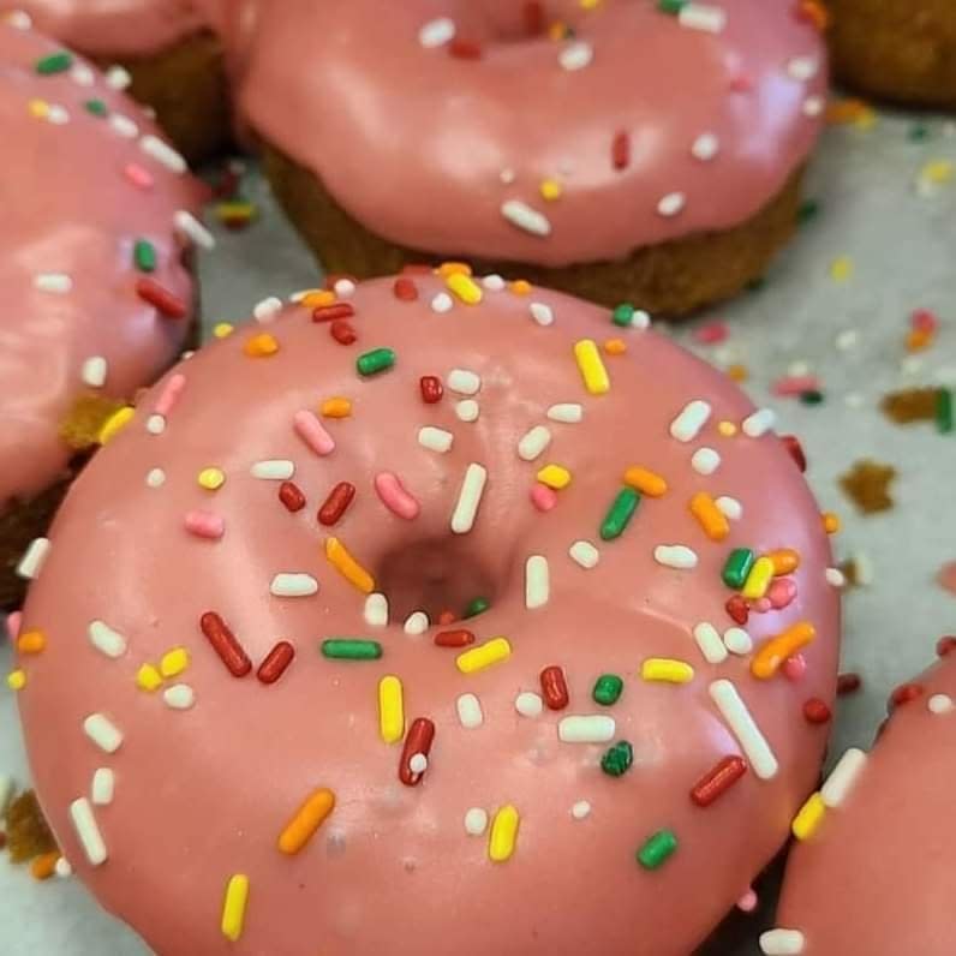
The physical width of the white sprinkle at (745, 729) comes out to 0.2cm.
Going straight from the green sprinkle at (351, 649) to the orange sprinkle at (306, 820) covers 1.9cm.
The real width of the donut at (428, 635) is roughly 8.3cm.
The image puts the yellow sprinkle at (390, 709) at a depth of 23.2cm.
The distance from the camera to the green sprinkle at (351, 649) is 23.7cm.
